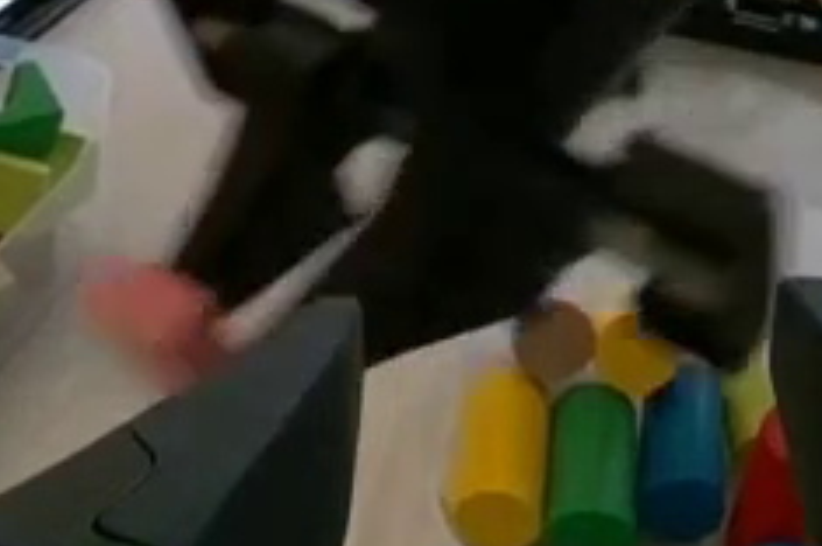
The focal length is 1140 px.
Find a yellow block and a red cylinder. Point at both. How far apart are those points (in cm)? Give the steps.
Yellow block: pixel (494, 481), depth ≈ 37.1 cm
Red cylinder: pixel (767, 509), depth ≈ 36.2 cm
Offset across the image ≈ 8.7 cm
Depth offset = 37.1 - 36.2 = 0.9 cm
Distance = √(offset across the image² + depth offset²) = √(8.7² + 0.9²) = 8.7 cm
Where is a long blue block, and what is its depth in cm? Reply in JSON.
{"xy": [680, 432], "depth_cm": 39.4}
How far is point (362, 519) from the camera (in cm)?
39.6
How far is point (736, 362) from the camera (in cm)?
25.3
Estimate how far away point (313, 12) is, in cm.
28.4
